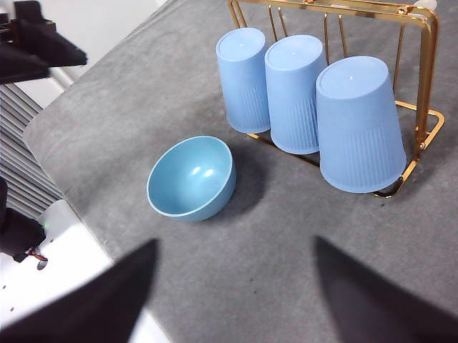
What is the Euclidean distance from the gripper fingertips to the cups? Round it. Tell me briefly. Around 0.19 meters, I'd say.
Relative to my fingertips, how far to the side is the bowl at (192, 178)? Round it. Tell me briefly. 0.06 meters left, roughly.
Need depth of the bowl from the camera. Round it. Tell me briefly. Maybe 0.46 meters.
